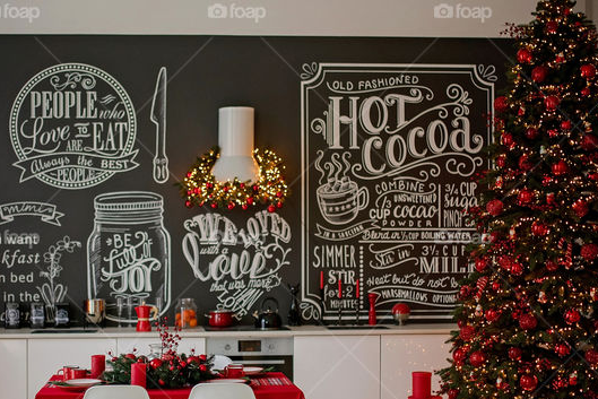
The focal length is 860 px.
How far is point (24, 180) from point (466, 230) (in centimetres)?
339

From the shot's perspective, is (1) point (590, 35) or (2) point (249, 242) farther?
(2) point (249, 242)

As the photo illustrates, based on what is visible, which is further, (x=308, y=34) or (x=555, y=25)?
(x=308, y=34)

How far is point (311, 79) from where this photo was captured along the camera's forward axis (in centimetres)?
669

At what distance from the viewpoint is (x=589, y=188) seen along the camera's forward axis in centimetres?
506

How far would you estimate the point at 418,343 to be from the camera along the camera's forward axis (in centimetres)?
610

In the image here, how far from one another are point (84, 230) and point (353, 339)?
2.15 meters

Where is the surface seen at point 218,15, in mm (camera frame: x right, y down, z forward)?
(-609, -1381, 6555)

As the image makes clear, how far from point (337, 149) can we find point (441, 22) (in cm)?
125

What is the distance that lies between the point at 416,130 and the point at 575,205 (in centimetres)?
199

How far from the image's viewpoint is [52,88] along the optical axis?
6384 mm

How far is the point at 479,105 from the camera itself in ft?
22.5

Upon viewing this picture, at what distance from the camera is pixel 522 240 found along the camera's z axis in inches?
201

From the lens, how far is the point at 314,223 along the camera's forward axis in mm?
6614

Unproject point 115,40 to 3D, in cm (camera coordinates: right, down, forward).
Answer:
(-138, -120, 647)

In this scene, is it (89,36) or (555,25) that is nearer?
(555,25)

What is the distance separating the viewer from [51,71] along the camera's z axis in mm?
6393

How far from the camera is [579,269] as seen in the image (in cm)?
499

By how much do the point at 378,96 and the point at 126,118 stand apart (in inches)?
76.1

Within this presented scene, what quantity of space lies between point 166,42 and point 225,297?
1981 mm

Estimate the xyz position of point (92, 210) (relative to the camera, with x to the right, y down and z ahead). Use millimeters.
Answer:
(-1555, 81, 6370)
